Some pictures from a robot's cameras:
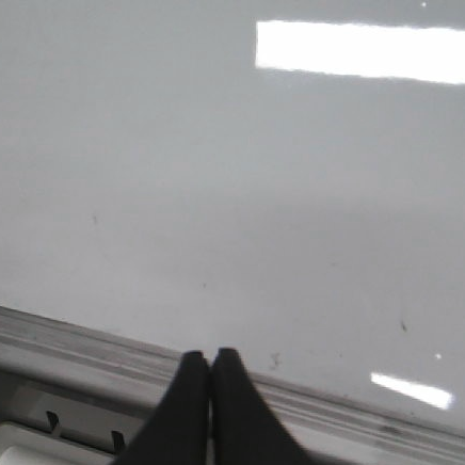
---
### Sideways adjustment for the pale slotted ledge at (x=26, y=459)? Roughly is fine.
Left: 10 centimeters

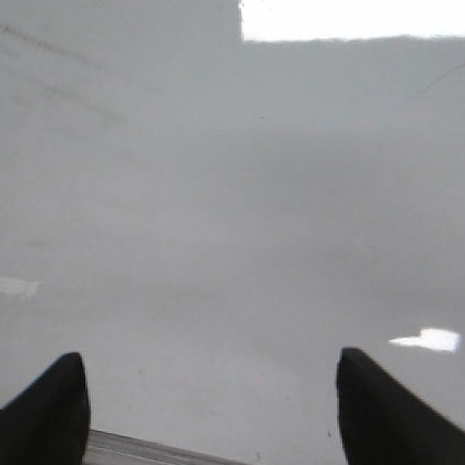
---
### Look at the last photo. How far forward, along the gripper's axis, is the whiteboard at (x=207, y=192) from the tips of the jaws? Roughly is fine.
17 centimeters

